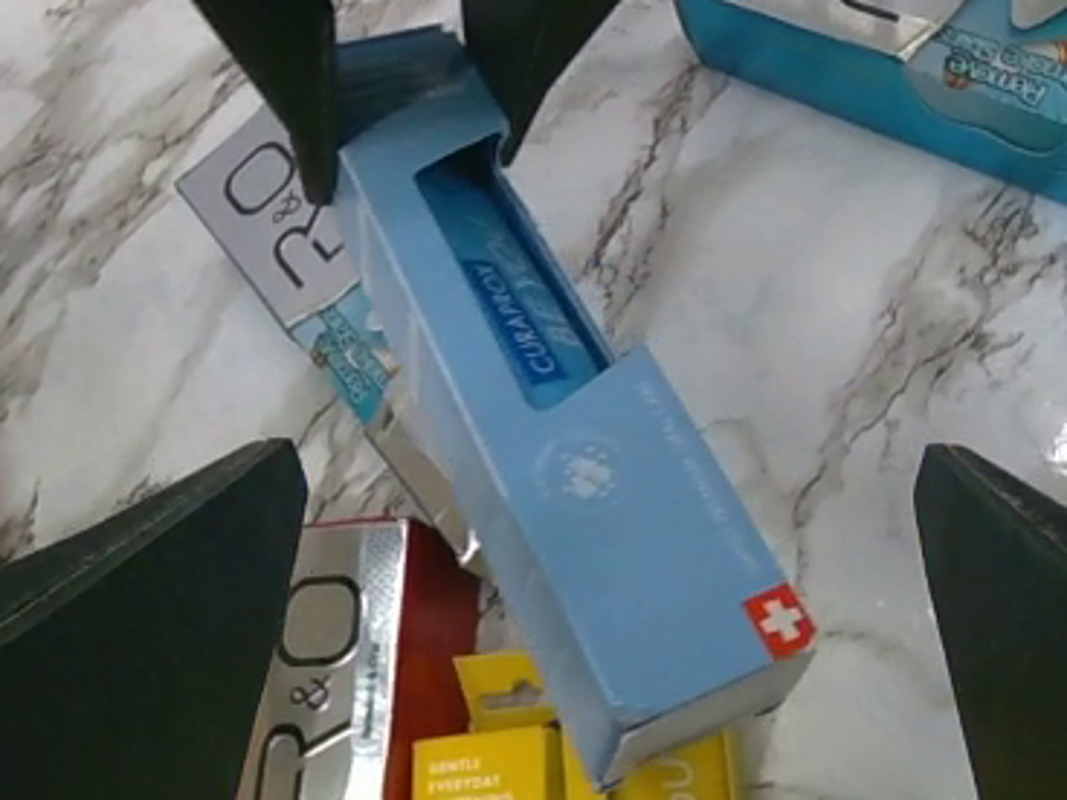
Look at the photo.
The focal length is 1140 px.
Query: Determine the physical width of the light-blue box located at (659, 615). Tell me briefly.
Result: 4.1 cm
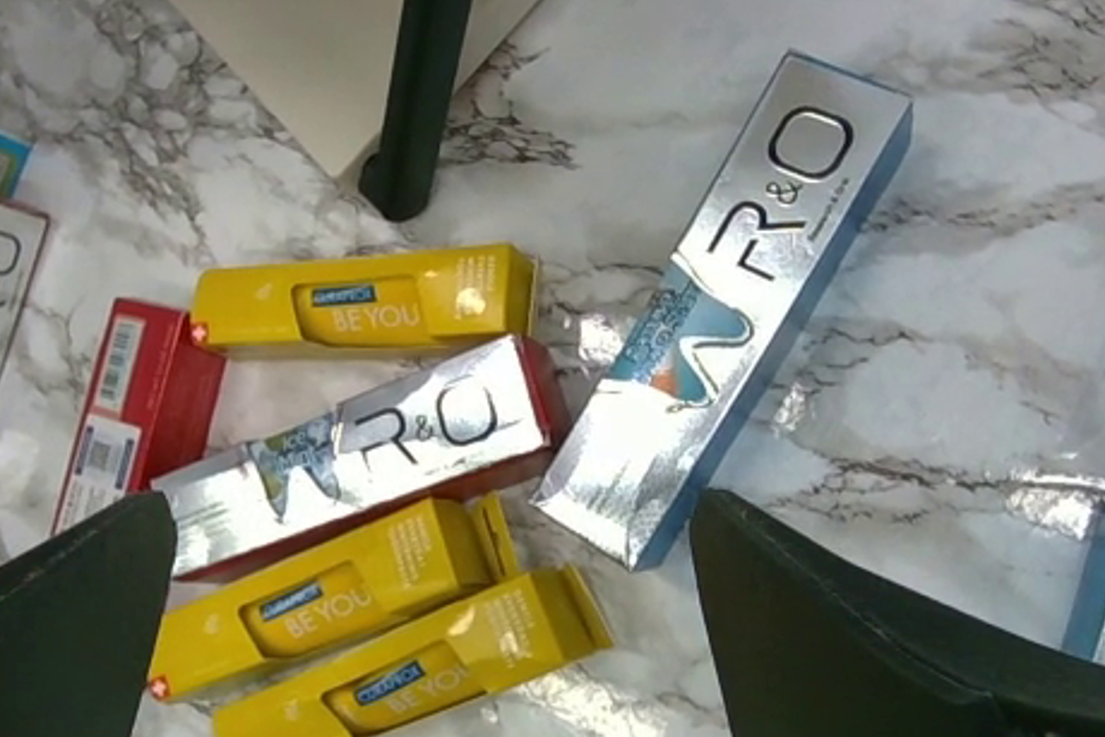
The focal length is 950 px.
Query: Determine the physical width of the silver box located at (820, 150). Tell me briefly.
Result: 4.8 cm
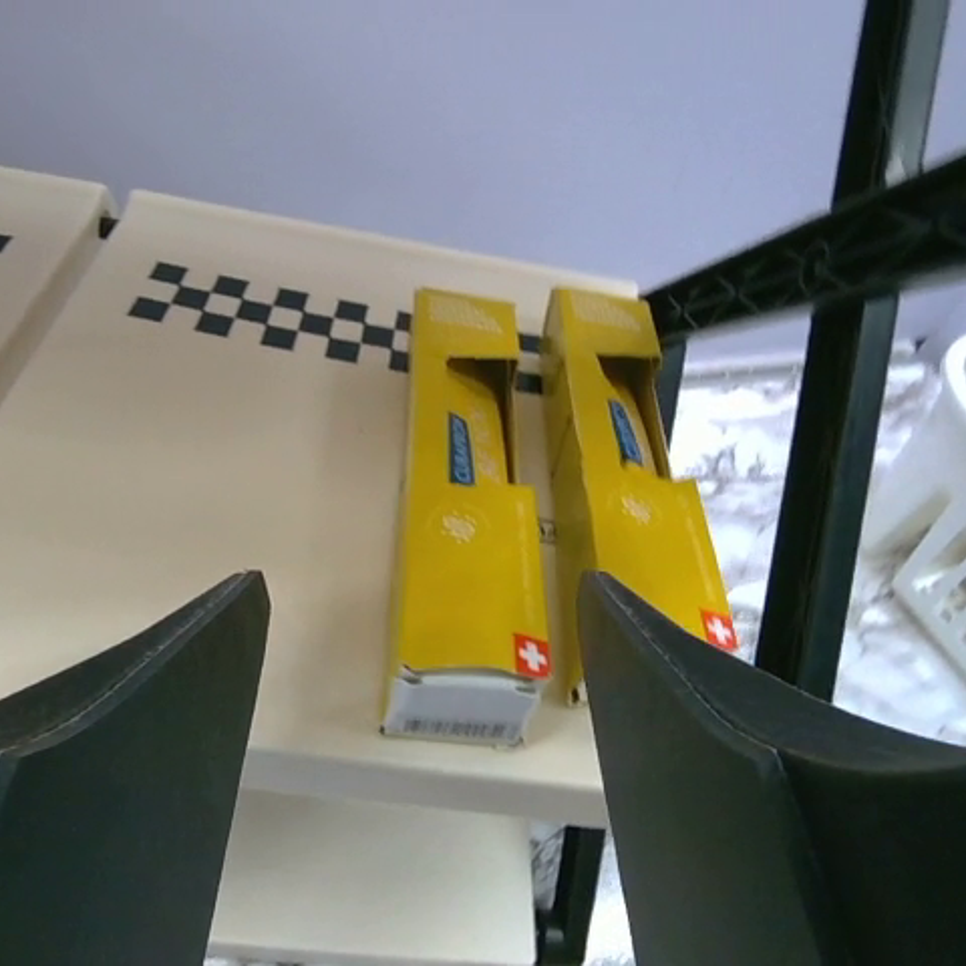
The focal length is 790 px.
Query: Determine the physical width of the yellow toothpaste box located at (471, 638). Tell me briefly.
Result: 3.7 cm
